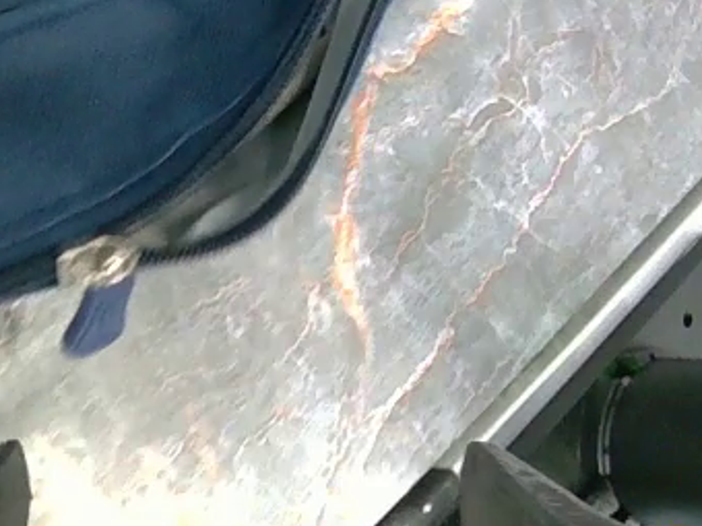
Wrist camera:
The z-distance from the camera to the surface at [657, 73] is 0.38 metres.
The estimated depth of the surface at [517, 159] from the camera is 0.32 metres.
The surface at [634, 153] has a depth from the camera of 0.37 metres.
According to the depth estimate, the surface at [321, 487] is 0.27 metres from the camera.
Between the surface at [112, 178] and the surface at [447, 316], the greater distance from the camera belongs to the surface at [447, 316].
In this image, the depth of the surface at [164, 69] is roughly 0.18 metres.
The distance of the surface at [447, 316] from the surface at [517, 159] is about 0.06 metres.
